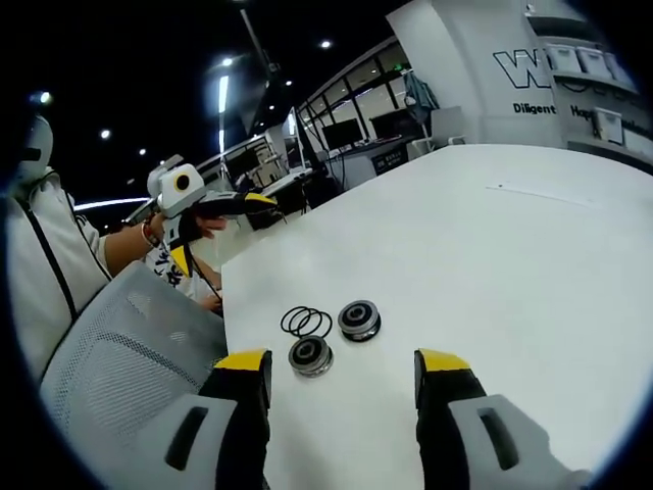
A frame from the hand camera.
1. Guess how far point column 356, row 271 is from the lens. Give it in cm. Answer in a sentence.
The camera is 31.1 cm from point column 356, row 271.
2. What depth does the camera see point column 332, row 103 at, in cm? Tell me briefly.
397.6 cm.
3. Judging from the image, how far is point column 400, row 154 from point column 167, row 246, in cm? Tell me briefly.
Somewhere around 236.5 cm.
